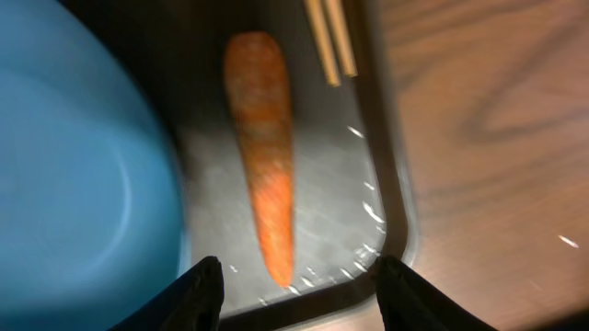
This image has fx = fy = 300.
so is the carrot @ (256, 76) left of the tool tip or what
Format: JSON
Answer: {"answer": true}
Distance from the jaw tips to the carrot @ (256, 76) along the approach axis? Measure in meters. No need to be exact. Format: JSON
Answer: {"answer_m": 0.07}
